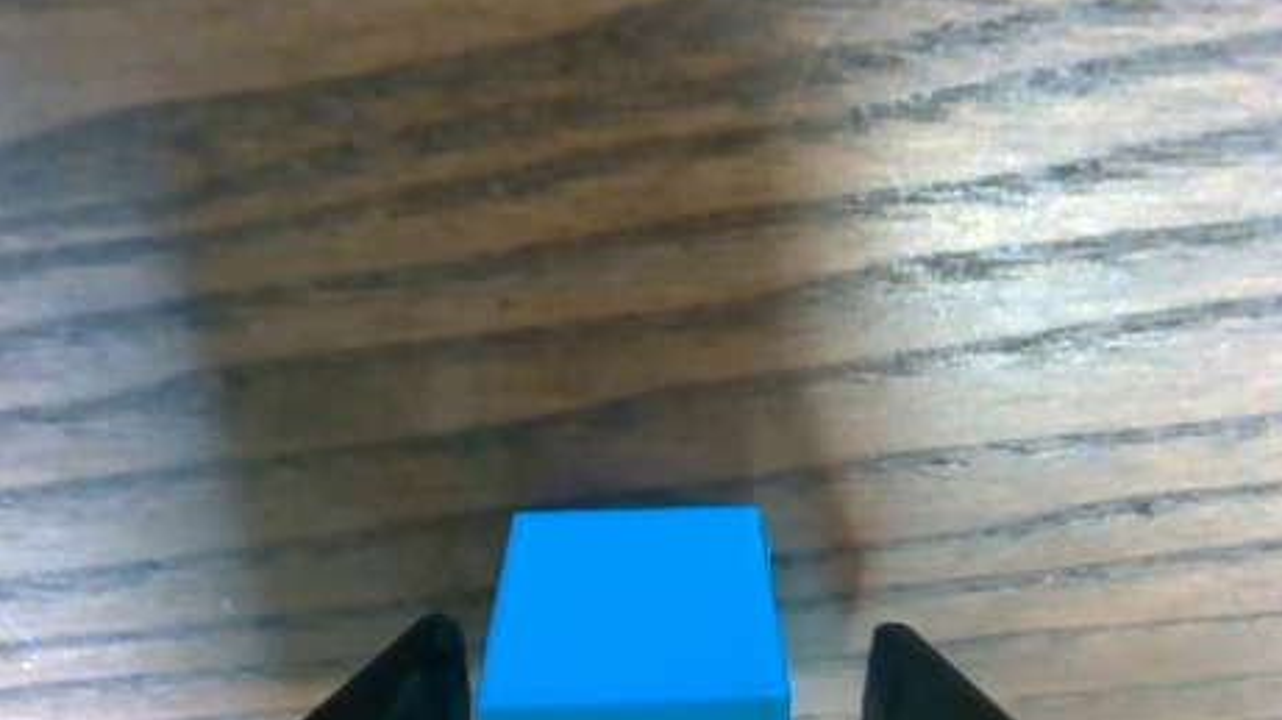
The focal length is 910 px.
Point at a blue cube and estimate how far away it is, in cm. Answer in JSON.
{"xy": [638, 668], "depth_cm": 7.5}
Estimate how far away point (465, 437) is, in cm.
9.0
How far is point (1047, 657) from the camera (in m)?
0.106
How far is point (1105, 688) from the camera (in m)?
0.109
